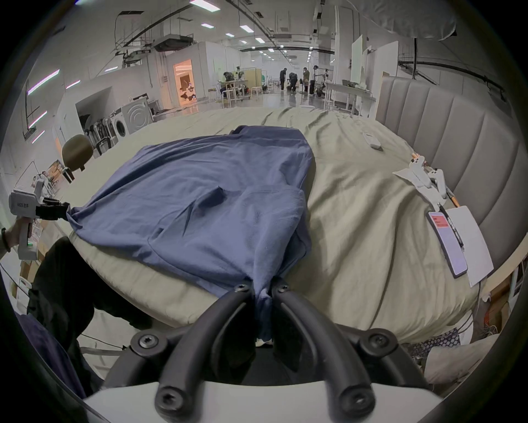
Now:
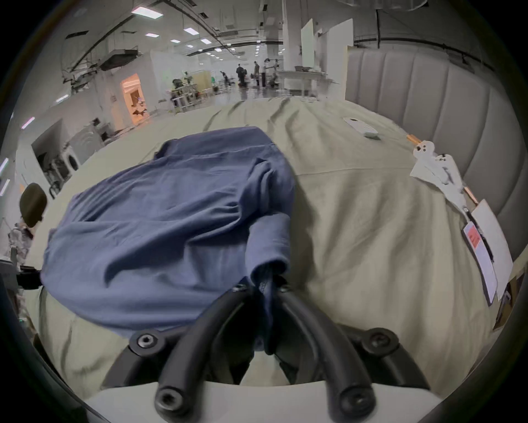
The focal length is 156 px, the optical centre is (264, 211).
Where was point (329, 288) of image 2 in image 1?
[317, 194]
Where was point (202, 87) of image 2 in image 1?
[252, 84]
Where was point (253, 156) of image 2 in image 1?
[293, 143]
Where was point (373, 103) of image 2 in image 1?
[395, 125]
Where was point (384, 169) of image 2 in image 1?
[371, 165]
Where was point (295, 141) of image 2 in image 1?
[320, 142]
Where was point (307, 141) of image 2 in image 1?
[327, 143]
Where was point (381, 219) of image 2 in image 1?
[354, 182]
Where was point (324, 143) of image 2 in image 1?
[338, 145]
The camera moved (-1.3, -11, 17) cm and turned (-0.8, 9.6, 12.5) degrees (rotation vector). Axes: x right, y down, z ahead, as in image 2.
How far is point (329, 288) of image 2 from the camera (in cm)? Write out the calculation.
Same point in image 1: (317, 194)
Lens distortion: too large to triangulate
Estimated depth ≈ 10.9 cm
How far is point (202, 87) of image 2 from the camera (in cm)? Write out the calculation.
Same point in image 1: (252, 84)
Lens distortion: too large to triangulate
Estimated depth ≈ 480.4 cm
